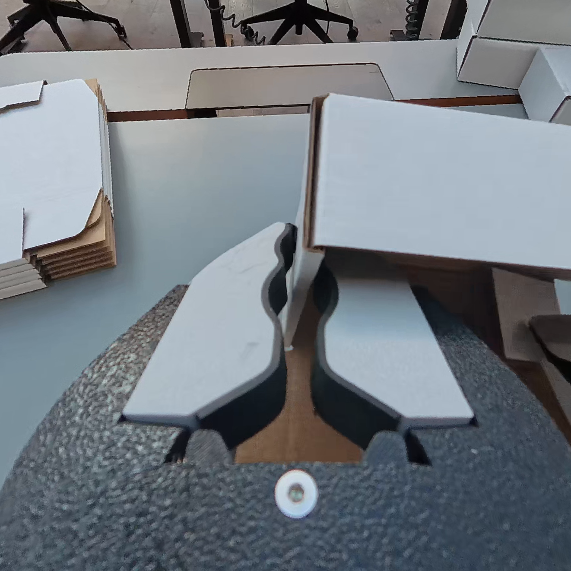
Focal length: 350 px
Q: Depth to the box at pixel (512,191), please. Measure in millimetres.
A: 83 millimetres.
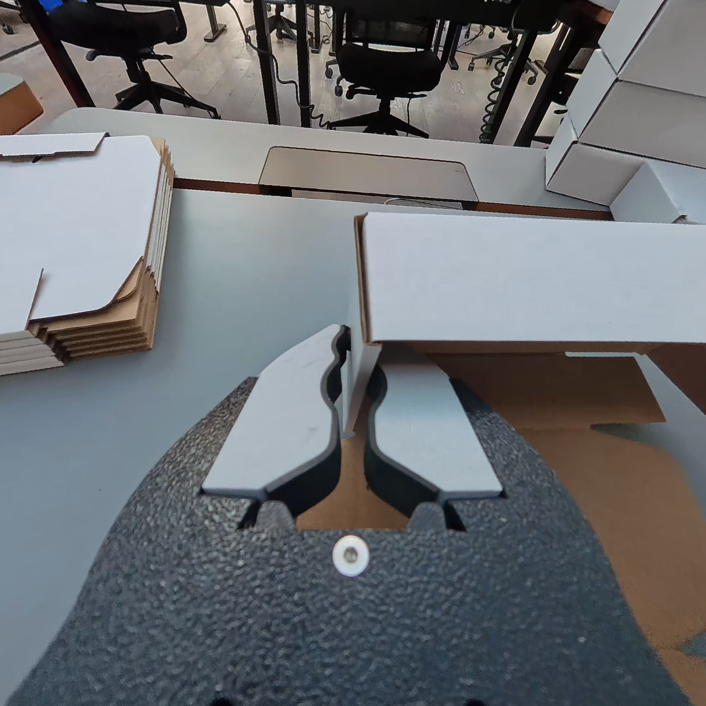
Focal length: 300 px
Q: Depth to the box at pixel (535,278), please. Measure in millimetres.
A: 87 millimetres.
